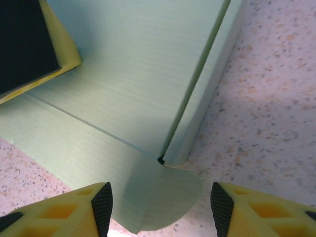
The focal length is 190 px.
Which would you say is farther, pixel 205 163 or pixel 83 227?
pixel 205 163

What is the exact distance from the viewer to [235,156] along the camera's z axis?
0.394 ft

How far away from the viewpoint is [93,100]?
0.367 feet

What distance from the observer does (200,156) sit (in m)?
0.128

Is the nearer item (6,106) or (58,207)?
(58,207)

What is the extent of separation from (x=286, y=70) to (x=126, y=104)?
0.328ft

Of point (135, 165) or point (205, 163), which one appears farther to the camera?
point (205, 163)

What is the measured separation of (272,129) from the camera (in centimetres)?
11.6

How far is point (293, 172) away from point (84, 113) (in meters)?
0.124

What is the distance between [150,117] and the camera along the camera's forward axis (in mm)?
97

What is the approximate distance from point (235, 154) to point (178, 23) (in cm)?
8.5

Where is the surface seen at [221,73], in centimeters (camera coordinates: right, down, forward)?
(4.0, -3.0, 12.5)

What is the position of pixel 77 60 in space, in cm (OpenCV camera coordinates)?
(-4.8, -3.6, 11.4)

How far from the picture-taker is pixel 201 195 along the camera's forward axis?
0.123m

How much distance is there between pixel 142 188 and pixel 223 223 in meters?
0.038

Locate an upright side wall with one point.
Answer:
(207, 94)

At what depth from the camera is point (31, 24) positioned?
0.089m

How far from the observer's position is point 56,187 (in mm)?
165
